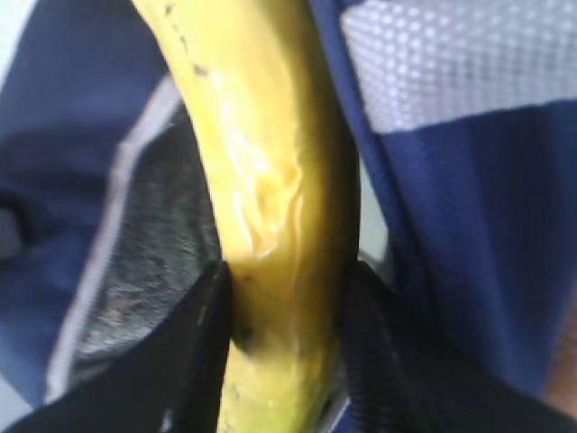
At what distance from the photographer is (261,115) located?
0.279 ft

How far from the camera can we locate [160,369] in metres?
0.071

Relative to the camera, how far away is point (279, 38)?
0.082 m

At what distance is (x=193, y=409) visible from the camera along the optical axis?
0.071 m

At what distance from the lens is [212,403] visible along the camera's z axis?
90mm

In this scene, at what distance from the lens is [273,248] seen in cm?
9.3

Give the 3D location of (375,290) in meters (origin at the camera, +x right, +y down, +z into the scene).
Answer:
(0.019, 0.020, 0.098)

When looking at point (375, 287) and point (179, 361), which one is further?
point (375, 287)

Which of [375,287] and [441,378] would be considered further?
[375,287]

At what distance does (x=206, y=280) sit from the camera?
0.341 feet

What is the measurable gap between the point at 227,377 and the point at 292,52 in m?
0.079

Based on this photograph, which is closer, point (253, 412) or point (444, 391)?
point (444, 391)

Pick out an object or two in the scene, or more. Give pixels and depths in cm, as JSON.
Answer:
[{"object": "banana", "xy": [275, 172], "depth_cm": 8.9}]

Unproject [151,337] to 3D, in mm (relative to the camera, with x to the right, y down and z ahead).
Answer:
(-25, 25, 82)

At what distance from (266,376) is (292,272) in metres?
0.028

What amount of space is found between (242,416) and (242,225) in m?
0.053

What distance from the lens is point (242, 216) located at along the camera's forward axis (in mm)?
93

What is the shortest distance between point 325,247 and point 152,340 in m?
0.039
